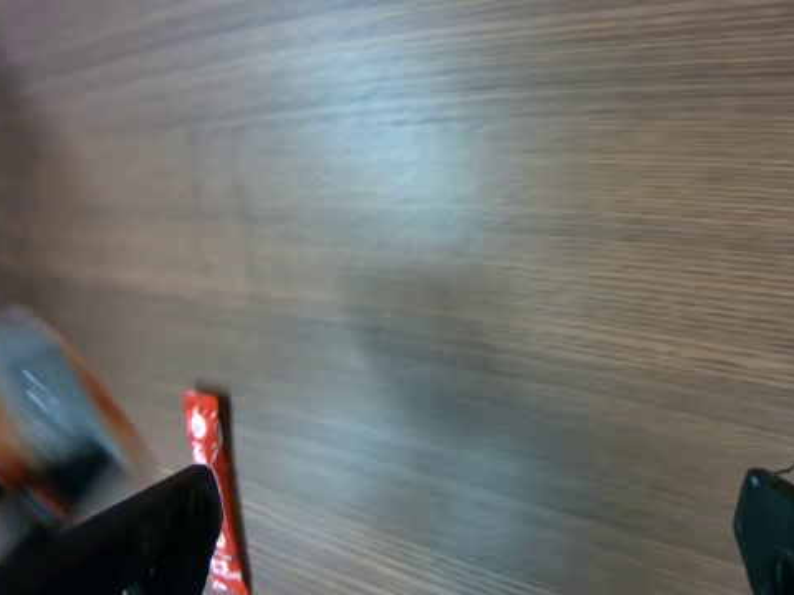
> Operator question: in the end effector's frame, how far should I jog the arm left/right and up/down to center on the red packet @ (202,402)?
178 millimeters to the left, 132 millimeters down.
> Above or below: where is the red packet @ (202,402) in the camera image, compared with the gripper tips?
Above.
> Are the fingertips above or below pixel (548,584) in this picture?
Above.
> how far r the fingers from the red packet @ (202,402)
305 millimeters.
